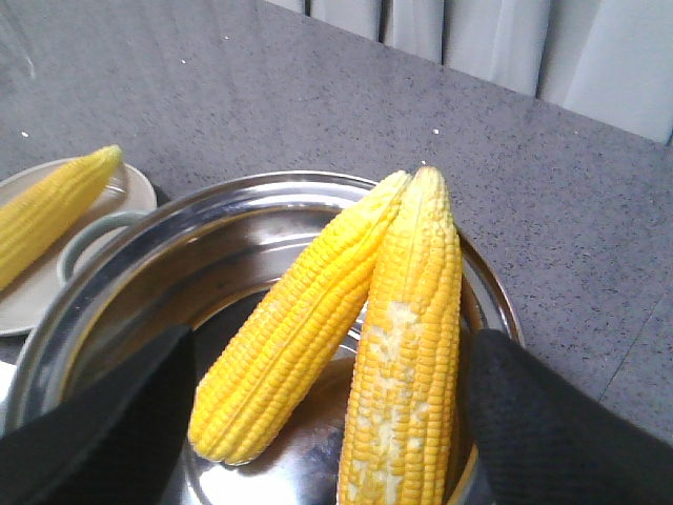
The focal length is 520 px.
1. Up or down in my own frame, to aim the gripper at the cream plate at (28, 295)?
down
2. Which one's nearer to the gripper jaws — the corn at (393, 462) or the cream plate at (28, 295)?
the corn
